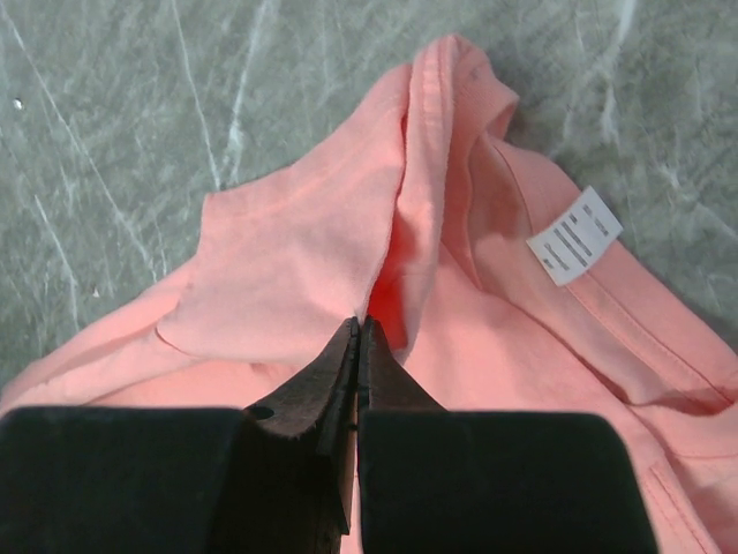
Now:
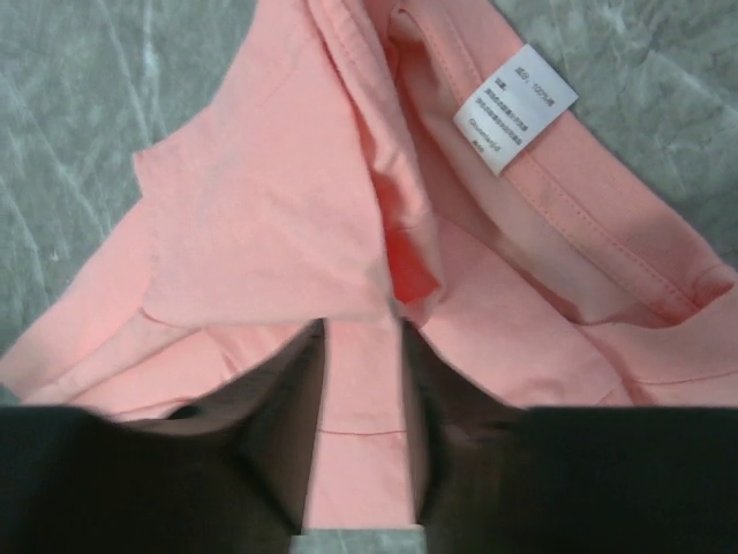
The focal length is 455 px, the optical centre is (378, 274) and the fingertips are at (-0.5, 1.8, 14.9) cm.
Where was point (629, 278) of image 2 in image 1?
[670, 372]
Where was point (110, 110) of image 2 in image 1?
[183, 171]
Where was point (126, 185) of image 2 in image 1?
[190, 238]
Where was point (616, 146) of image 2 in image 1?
[666, 270]
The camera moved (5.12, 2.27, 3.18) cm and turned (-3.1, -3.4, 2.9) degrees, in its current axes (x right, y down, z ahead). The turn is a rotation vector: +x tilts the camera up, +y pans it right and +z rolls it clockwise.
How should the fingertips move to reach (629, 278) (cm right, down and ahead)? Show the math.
Same point in image 1: (670, 372)
Lens distortion: small
Corrected for the turn = (670, 372) rotated by (3.1, 3.4, -2.9) degrees = (711, 334)
Shift in x = 711 - 629 = 82 px
Pixels from centre = 711 - 378 = 333 px
Depth = (focal length * move right - pixels from centre * move ahead) / shift = (455 * 5.12 - 333 * 3.18) / 82 = (2329.6 - 1058.94) / 82 = 1270.66 / 82 = 15.5 cm
Right of the camera = (x - centre x) * depth / focal length = (629 - 378) * 15.5 / 455 = 8.6 cm
Down from the camera = (y - centre y) * depth / focal length = (278 - 274) * 15.5 / 455 = 0.1 cm
Offset = (right, down, depth) - fingertips = (8.6, 0.1, 15.5) - (-0.5, 1.8, 14.9) = (9.1, -1.7, 0.6) cm
Would closing now pinch that exact spot? no
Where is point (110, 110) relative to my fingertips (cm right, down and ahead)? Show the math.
Same point in image 1: (183, 171)
Lens distortion: small
Corrected for the turn = (183, 171) rotated by (3.1, 3.4, -2.9) degrees = (206, 157)
Shift in x = 206 - 110 = 96 px
Pixels from centre = 206 - 378 = -172 px
Depth = (focal length * move right - pixels from centre * move ahead) / shift = (455 * 5.12 - (-172) * 3.18) / 96 = (2329.6 - (-546.96)) / 96 = 2876.56 / 96 = 30.0 cm
Right of the camera: about -18.0 cm
Down from the camera: about -11.0 cm
Offset = (right, down, depth) - fingertips = (-18.0, -11.0, 30.0) - (-0.5, 1.8, 14.9) = (-17.5, -12.8, 15.1) cm
Would closing now pinch that exact spot? no
